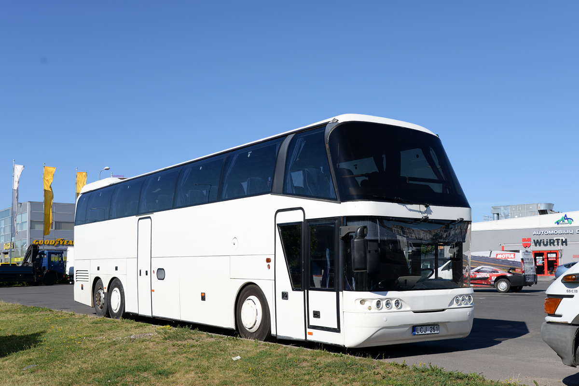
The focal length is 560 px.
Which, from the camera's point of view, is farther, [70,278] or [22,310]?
[70,278]

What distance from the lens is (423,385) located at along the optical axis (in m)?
6.29

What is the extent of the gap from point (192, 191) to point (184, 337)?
354cm

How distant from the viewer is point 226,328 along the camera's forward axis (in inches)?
472

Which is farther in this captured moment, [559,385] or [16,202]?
[16,202]

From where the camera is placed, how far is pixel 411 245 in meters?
8.88

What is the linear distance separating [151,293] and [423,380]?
9227 millimetres

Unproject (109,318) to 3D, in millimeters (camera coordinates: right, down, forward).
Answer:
(-4782, 3335, 14906)

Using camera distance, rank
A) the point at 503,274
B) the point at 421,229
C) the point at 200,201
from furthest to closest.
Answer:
the point at 503,274 → the point at 200,201 → the point at 421,229

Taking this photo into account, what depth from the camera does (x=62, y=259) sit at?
4528 centimetres

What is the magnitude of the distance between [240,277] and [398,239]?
353cm

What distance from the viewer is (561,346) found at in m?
5.74

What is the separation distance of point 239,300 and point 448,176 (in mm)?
4621

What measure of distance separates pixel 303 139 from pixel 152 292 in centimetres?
666

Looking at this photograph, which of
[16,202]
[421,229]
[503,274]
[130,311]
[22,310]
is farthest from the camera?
[16,202]

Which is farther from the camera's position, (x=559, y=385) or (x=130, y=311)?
(x=130, y=311)

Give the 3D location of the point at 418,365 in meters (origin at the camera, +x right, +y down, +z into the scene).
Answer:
(1.78, 2.39, 7.78)

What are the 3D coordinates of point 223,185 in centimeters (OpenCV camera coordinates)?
(-137, -16, 1171)

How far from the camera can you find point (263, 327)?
401 inches

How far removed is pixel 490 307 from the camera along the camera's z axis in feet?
60.4

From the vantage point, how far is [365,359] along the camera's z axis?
25.6 ft

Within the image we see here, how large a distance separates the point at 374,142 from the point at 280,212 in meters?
2.07

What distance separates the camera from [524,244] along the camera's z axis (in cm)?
5491
